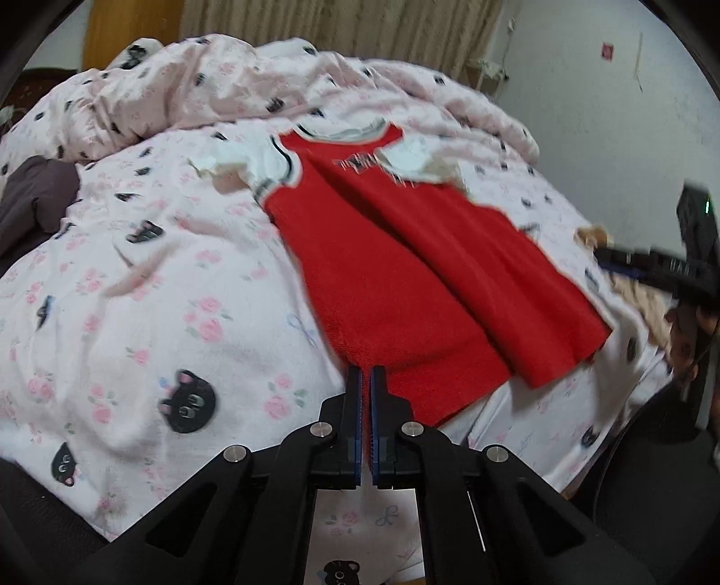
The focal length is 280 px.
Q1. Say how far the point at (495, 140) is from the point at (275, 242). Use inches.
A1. That's roughly 24.7 inches.

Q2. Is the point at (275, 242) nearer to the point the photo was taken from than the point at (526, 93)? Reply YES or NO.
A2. YES

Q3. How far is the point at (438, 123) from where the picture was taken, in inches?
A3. Approximately 17.2 inches.

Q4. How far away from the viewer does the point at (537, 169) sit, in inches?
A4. I'd say 51.4 inches.

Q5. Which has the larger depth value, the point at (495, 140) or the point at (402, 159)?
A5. The point at (495, 140) is further.

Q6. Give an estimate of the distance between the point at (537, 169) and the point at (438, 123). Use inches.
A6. That's roughly 54.1 inches.

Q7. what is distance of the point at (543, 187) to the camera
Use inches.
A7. Close to 19.5 inches.

